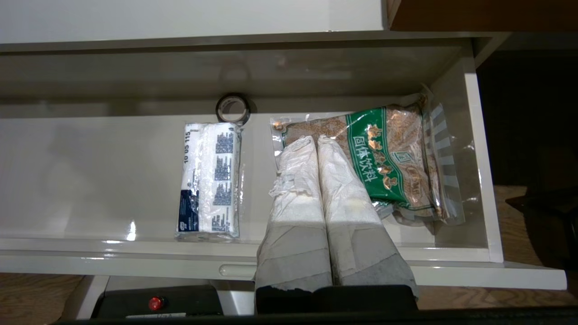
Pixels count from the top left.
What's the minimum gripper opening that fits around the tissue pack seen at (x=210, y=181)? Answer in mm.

91 mm

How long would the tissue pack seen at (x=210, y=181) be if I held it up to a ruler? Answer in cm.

17.9 cm

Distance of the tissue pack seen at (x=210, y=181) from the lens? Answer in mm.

466 mm

